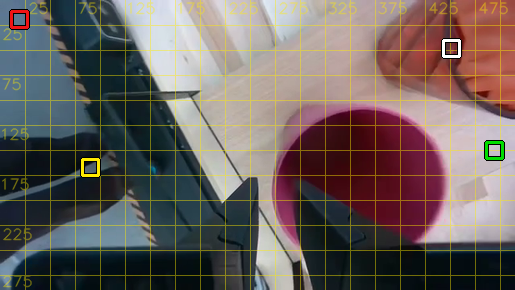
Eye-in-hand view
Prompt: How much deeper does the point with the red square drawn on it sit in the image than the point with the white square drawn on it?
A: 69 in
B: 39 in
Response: B

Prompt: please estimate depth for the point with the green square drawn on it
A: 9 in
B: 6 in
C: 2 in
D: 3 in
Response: A

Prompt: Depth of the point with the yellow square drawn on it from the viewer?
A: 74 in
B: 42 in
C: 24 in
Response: B

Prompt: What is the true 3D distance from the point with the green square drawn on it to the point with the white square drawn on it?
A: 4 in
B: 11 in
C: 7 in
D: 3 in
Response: C

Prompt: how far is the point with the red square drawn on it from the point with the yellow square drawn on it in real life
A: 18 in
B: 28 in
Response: B

